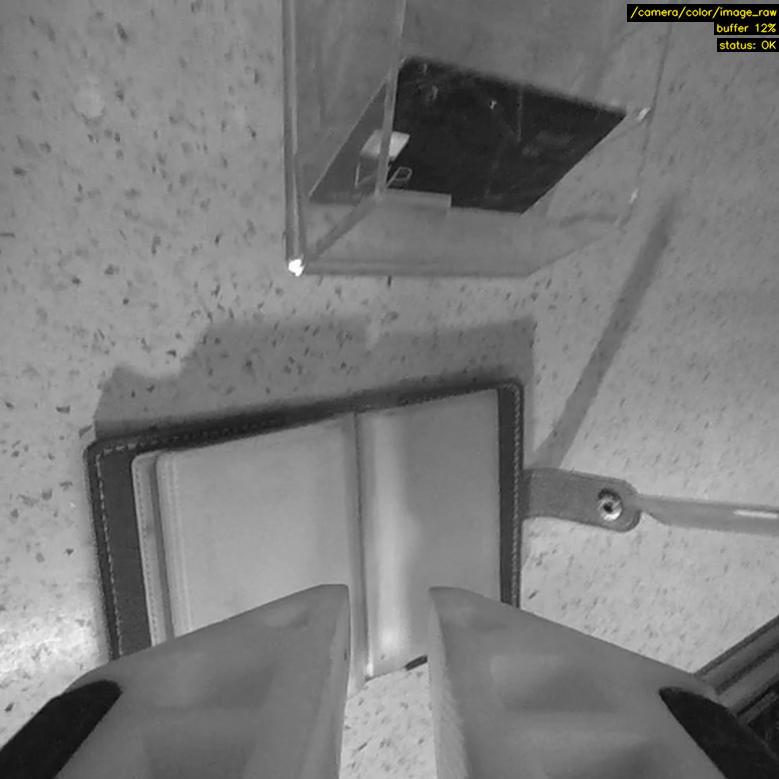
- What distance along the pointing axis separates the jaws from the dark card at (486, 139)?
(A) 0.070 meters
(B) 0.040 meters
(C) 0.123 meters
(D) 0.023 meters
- (C)
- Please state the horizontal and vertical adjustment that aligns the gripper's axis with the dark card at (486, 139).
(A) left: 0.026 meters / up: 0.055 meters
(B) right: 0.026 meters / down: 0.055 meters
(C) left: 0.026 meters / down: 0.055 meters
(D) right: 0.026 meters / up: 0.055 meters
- (D)
